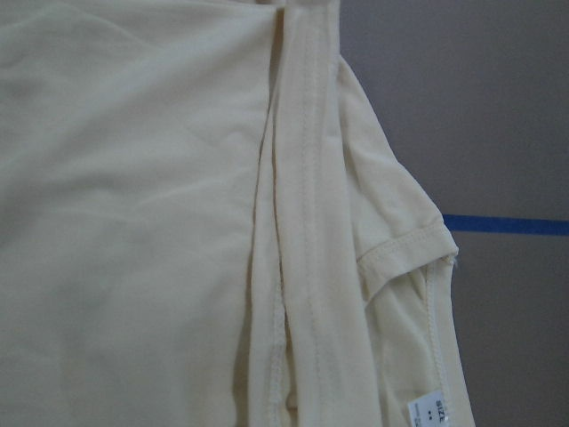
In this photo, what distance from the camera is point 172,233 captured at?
184mm

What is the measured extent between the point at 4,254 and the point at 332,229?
0.142m

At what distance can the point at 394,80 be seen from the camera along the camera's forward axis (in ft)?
0.848

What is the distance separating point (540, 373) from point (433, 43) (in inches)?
8.49

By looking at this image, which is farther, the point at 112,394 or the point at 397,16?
the point at 397,16

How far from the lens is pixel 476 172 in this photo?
0.259 metres

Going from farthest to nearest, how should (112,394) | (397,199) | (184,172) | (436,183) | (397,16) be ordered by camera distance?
(397,16), (436,183), (397,199), (184,172), (112,394)

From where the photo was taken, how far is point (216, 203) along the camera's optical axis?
0.193 metres

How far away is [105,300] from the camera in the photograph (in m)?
0.173

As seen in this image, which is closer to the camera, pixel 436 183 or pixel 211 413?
pixel 211 413

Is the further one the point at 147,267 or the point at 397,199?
the point at 397,199

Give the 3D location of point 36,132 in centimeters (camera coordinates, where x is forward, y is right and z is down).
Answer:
(18.1, -10.9, -3.5)

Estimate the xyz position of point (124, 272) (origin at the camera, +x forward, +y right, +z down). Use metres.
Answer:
(0.177, -0.069, 0.026)

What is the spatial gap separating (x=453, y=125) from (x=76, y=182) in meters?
0.219

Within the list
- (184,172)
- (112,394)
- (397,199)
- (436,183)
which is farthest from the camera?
(436,183)

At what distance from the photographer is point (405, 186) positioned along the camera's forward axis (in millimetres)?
227

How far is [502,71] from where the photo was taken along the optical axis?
0.289 metres

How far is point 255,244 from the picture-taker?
193 millimetres

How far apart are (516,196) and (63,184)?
25.9 centimetres

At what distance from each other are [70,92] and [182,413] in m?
0.150

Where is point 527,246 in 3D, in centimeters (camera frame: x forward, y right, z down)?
(25.6, 15.1, 2.2)

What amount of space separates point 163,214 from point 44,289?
0.055 meters

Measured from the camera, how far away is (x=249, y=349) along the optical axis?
0.183 meters
